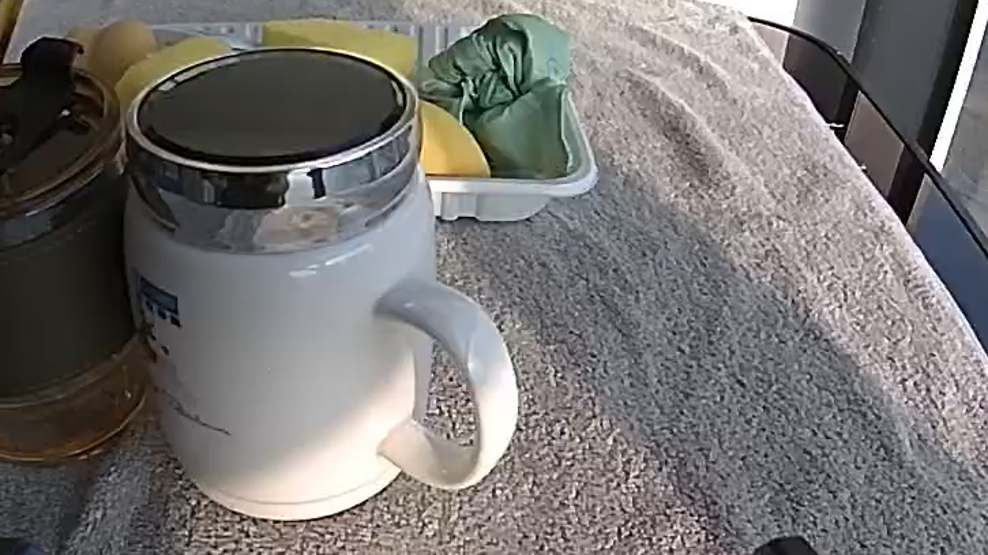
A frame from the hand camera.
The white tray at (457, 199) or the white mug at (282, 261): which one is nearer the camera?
Closer: the white mug
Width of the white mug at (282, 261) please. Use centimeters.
Around 7.8 centimeters, I'd say.
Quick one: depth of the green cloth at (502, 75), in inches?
Estimated at 15.6 inches.
